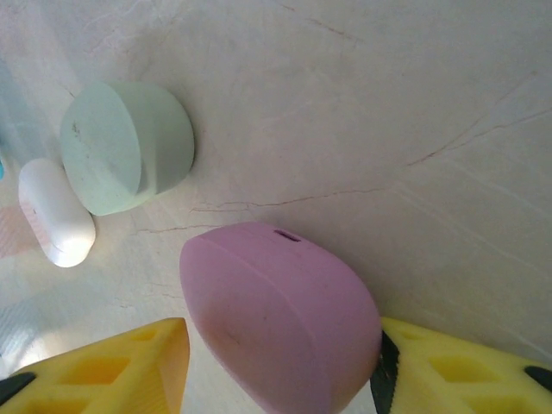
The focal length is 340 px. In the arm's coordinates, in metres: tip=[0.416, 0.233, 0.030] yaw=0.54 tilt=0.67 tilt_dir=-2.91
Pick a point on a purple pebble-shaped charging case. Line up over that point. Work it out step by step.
Purple pebble-shaped charging case: pixel (276, 323)
Where the gripper would land: (277, 336)
Offset right in the picture ≈ 0.011 m
Offset up in the picture ≈ 0.017 m
Picture right, in the arm's axes = (cos(yaw), sin(yaw)) = (cos(0.54), sin(0.54)) = (0.858, 0.514)
Picture up, in the arm's axes = (-sin(yaw), cos(yaw)) = (-0.514, 0.858)
Move = offset right × picture right + offset up × picture up = 0.011 × (0.858, 0.514) + 0.017 × (-0.514, 0.858) = (0.001, 0.020) m
Goal = tip + move = (0.416, 0.233) + (0.001, 0.020) = (0.417, 0.253) m
Length of the move = √(0.001² + 0.020²) = 0.02002 m
Lined up already (within 0.02 m)? 0.02002 ≥ 0.02, so no
